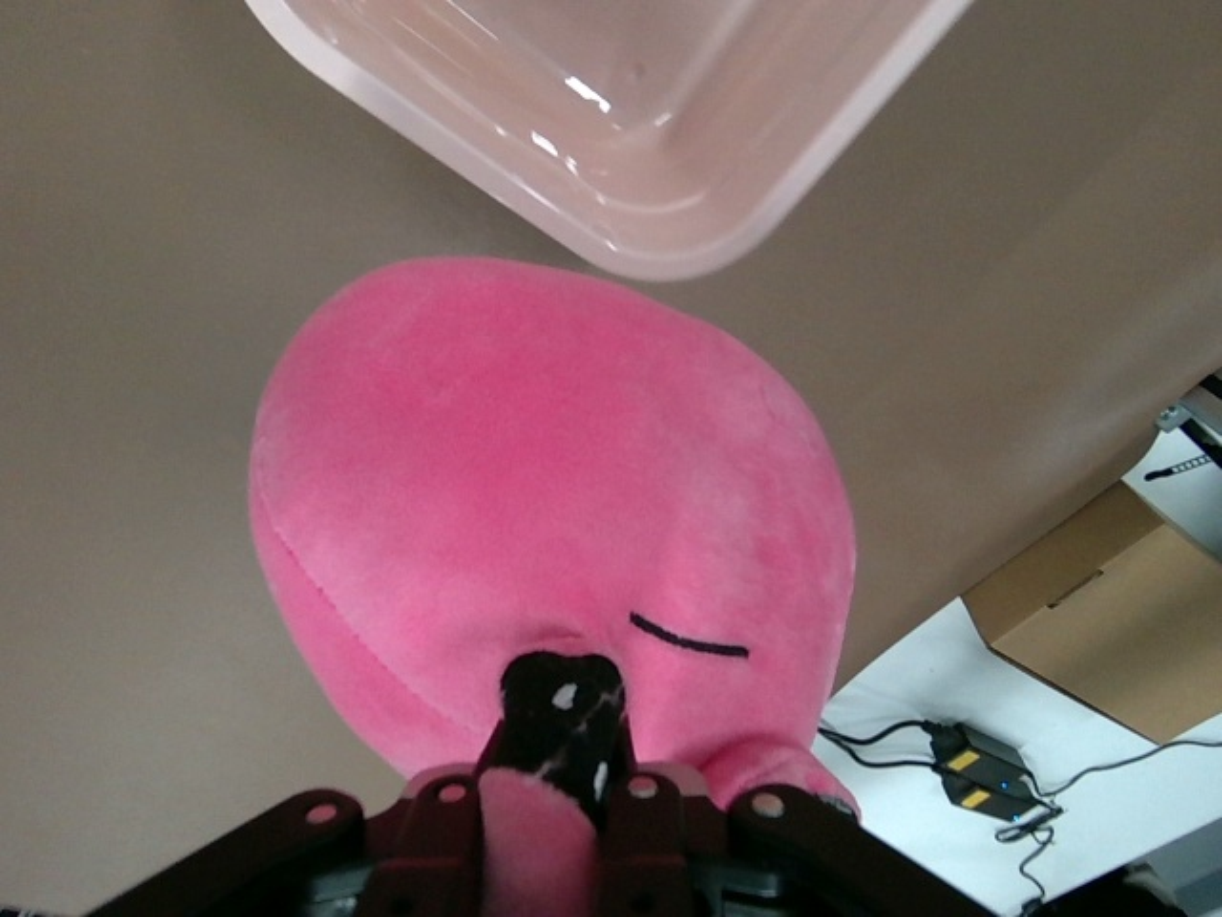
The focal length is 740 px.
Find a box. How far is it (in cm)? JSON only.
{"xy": [1104, 610], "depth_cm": 59.3}
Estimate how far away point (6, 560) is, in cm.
55.4
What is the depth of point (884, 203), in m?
0.45
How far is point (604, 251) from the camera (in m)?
0.32
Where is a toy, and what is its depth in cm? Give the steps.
Pixel: (516, 459)
Edges: (251, 499), (854, 554)
Size in pixels = √((854 − 251)² + (554 − 499)²) = 606 px
Physical size ≈ 15.1 cm
Distance from the camera = focal length × physical size ÷ size in pixels = 740 × 15.1 ÷ 606 = 18.4 cm
